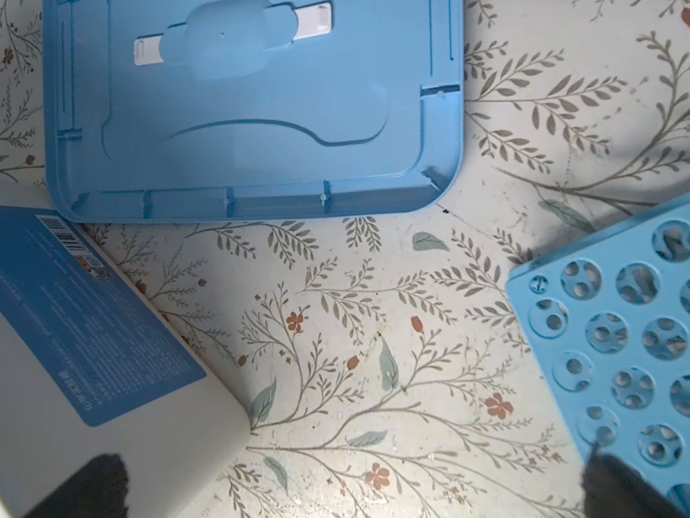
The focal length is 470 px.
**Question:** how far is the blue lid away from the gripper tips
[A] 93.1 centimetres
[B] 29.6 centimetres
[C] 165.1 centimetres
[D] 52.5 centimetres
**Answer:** B

